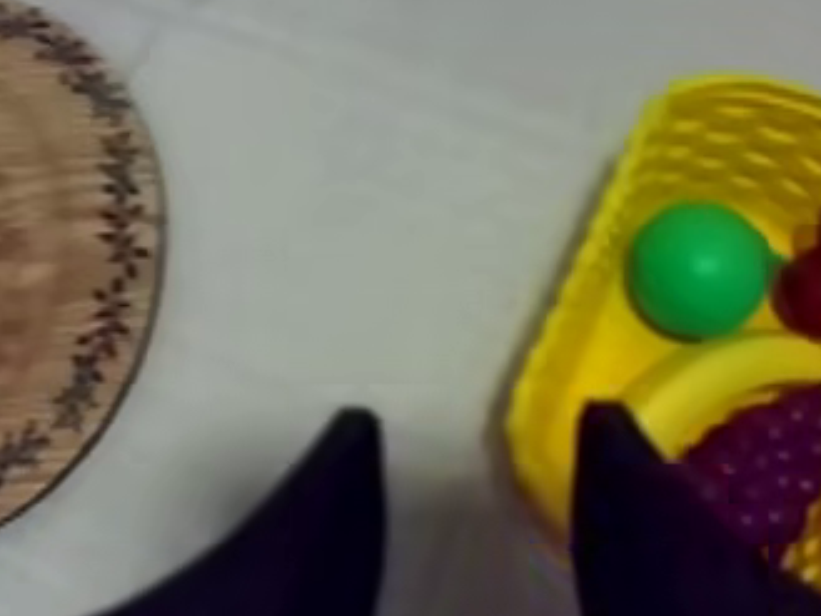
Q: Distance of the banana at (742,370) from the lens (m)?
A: 0.423 m
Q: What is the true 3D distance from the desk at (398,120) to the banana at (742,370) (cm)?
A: 20.7 cm
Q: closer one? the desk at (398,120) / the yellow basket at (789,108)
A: the yellow basket
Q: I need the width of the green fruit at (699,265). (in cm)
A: 6.2 cm
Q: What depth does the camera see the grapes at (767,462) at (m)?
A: 0.397 m
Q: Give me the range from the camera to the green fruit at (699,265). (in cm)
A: 42.1 cm
